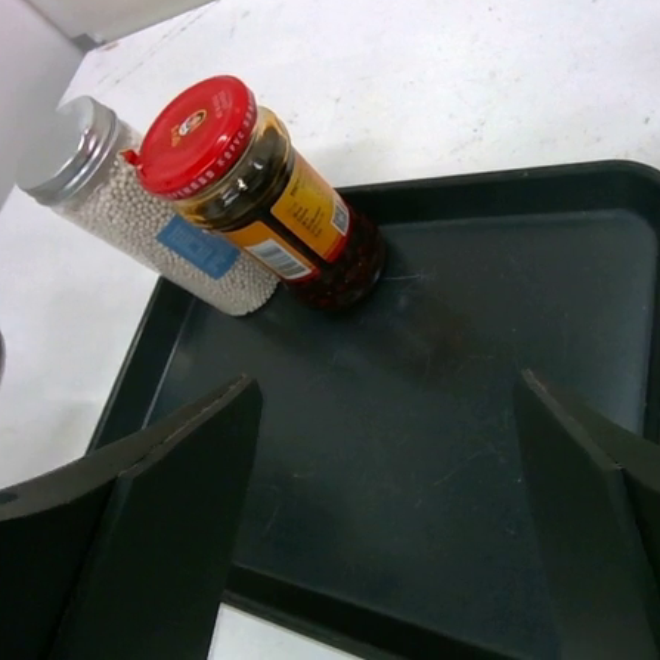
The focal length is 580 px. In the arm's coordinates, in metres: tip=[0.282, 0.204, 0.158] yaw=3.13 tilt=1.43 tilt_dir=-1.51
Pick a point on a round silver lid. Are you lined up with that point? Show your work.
Round silver lid: pixel (67, 154)
Spot straight below the gripper: (540, 498)
Offset right in the image ≈ -0.165 m
Offset up in the image ≈ 0.146 m
Image right, in the arm's axes = (cos(yaw), sin(yaw)) = (cos(3.13), sin(3.13)) = (-1.000, 0.012)
Image up, in the arm's axes = (-sin(yaw), cos(yaw)) = (-0.012, -1.000)
Move = offset right * image right + offset up * image up = -0.165 * (-1.000, 0.012) + 0.146 * (-0.012, -1.000) = (0.163, -0.148) m
Target = tip + move = (0.282, 0.204) + (0.163, -0.148) = (0.445, 0.056) m
Distance to move = sqrt(0.163^2 + (-0.148)^2) = 0.220 m
Lined up (within 0.02 m)? 0.220 >= 0.02, so no
